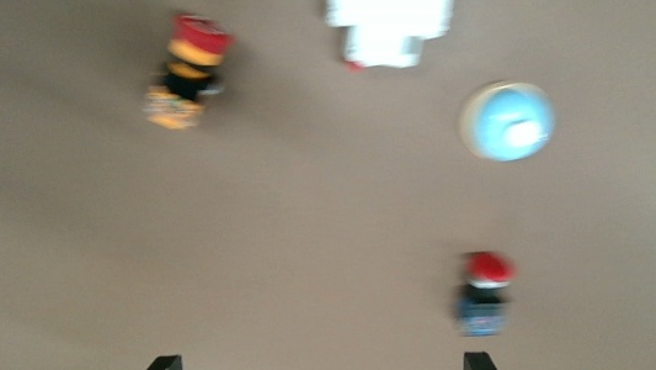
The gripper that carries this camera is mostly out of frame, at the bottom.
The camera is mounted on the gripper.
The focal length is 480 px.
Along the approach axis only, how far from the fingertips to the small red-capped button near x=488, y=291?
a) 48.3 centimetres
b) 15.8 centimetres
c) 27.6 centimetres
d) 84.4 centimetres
c)
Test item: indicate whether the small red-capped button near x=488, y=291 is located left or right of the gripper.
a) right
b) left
a)
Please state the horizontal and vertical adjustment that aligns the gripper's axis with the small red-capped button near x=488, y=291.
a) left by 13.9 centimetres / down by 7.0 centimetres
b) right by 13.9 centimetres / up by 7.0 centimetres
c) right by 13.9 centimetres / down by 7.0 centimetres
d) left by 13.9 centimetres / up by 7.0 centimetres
c)
